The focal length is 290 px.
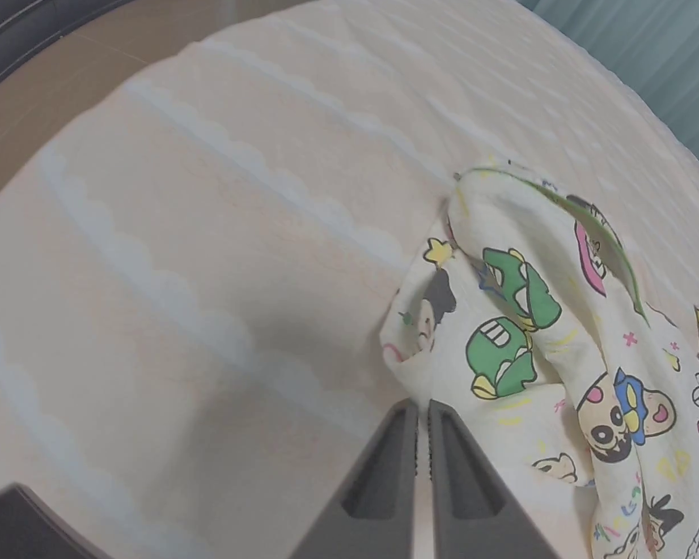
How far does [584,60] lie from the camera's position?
1.538 feet

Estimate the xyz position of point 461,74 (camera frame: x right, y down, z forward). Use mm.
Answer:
(110, -219, 250)

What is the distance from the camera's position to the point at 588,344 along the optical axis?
0.327 ft

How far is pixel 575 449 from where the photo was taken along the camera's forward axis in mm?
100

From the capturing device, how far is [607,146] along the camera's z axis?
280mm

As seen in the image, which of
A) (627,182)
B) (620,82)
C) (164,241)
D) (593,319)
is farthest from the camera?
(620,82)

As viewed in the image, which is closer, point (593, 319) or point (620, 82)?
point (593, 319)

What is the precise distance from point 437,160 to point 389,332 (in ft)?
0.415

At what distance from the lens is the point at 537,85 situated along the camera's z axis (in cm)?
29.8

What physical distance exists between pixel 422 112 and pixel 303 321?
0.184 m

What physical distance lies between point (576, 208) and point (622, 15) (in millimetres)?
1424

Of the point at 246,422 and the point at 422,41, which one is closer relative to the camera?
the point at 246,422

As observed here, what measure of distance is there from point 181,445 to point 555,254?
169mm

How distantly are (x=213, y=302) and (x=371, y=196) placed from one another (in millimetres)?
96

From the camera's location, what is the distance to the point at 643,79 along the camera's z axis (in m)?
0.667

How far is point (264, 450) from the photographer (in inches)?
4.02

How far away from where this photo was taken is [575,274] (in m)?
0.102

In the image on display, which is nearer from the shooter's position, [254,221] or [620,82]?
[254,221]

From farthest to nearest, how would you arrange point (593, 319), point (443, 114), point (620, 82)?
point (620, 82) → point (443, 114) → point (593, 319)

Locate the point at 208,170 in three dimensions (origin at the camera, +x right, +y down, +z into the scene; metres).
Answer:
(-0.076, -0.055, 0.145)

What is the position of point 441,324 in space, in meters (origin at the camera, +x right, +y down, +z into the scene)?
(0.037, 0.019, 0.115)

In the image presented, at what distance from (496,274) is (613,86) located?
91.4 centimetres

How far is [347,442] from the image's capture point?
0.355 feet
